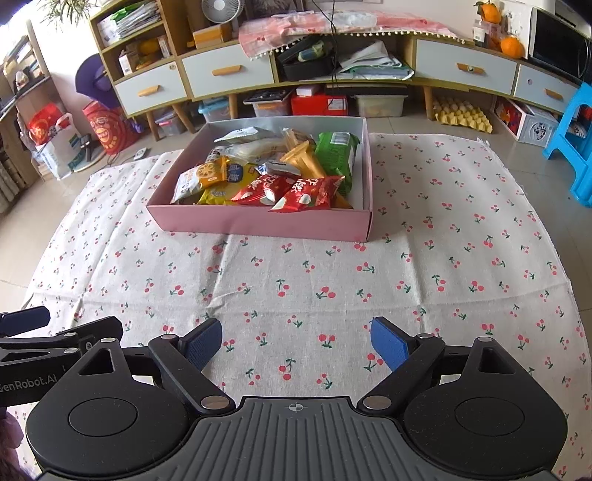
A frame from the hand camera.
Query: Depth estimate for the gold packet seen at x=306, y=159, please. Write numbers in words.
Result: Eleven inches
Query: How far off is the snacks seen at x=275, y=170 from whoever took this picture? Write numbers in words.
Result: Ten inches
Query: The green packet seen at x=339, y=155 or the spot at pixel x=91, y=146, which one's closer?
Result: The green packet seen at x=339, y=155
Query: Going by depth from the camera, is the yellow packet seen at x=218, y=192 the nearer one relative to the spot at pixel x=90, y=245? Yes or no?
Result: Yes
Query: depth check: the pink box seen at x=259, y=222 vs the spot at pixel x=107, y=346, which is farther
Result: The pink box seen at x=259, y=222
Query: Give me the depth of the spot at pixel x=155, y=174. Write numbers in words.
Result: Sixteen inches
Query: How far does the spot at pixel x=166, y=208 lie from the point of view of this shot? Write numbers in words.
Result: Eleven inches
